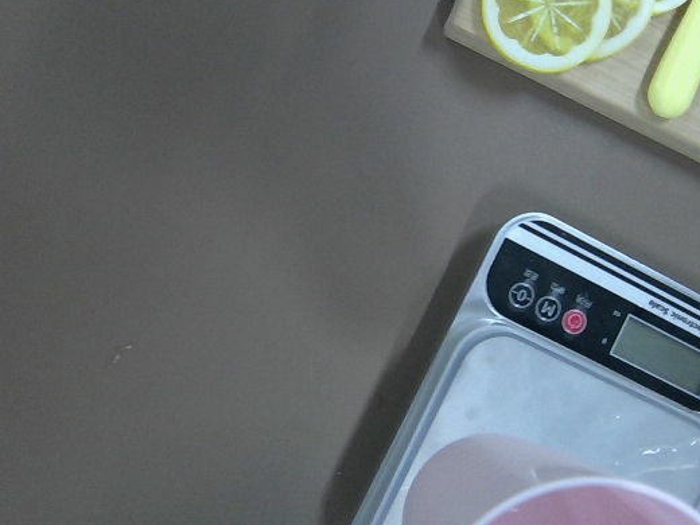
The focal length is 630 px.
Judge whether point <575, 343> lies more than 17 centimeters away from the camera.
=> Yep
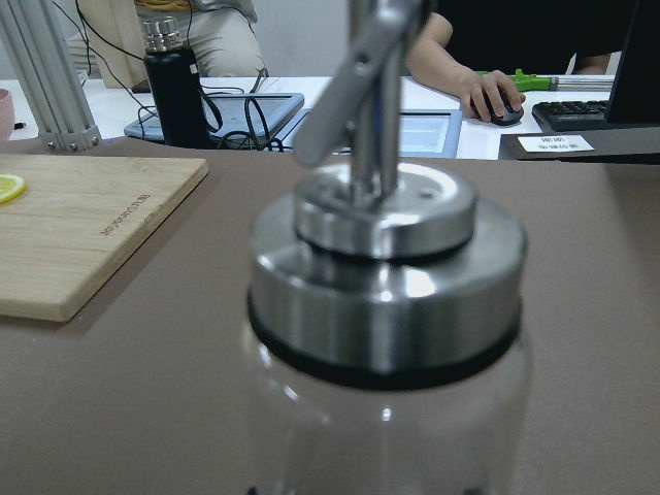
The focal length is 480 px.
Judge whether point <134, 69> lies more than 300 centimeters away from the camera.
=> Nope
